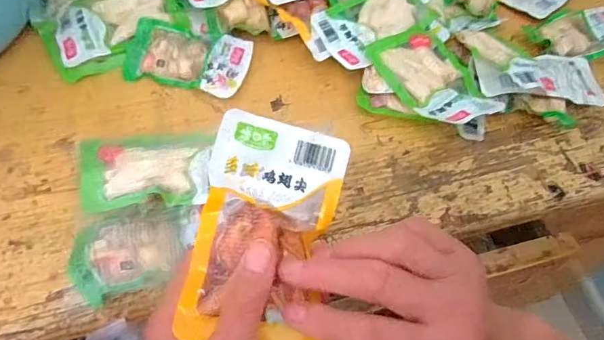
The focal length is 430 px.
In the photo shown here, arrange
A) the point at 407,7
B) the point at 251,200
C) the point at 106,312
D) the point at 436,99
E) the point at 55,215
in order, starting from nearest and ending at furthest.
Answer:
the point at 251,200
the point at 106,312
the point at 55,215
the point at 436,99
the point at 407,7

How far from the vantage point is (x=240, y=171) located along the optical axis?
268 millimetres

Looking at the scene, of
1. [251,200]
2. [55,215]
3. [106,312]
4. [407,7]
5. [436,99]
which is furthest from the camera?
[407,7]

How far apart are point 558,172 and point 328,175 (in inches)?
10.87

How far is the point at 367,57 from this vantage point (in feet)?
1.530

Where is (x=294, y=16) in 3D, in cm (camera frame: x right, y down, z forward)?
(-0.7, -16.3, 47.5)

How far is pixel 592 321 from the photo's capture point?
103.1cm

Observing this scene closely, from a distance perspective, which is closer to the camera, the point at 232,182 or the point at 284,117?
the point at 232,182

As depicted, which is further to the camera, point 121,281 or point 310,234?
point 121,281

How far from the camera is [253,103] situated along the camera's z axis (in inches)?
18.00

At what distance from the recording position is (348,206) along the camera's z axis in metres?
0.392

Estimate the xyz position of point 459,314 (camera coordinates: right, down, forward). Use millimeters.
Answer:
(82, 76, 219)

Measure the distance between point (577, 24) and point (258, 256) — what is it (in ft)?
1.644

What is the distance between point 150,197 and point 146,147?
0.049 m

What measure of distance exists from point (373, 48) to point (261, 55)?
12.4 centimetres

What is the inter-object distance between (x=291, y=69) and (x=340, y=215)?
0.188m

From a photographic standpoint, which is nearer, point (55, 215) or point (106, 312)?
point (106, 312)

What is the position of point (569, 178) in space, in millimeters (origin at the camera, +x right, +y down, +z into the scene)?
(262, 8, 413)

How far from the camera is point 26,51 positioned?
494mm

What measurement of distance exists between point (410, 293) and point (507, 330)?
0.093 metres

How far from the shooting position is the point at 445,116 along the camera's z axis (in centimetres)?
42.0

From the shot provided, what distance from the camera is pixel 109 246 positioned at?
1.114 ft

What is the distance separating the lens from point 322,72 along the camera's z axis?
1.604 ft
